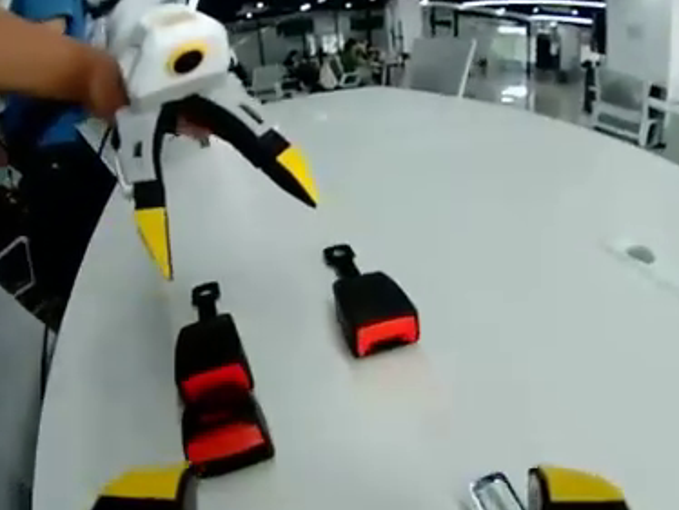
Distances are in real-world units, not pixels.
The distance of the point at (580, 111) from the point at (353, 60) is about 341cm.
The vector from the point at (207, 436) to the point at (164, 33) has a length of 24cm.
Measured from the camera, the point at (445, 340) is 27cm away.
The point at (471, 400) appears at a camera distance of 22cm.
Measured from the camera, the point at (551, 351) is 24cm away.
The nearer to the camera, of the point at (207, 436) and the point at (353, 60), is the point at (207, 436).
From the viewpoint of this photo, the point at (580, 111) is 421cm away.
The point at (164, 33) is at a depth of 20cm.
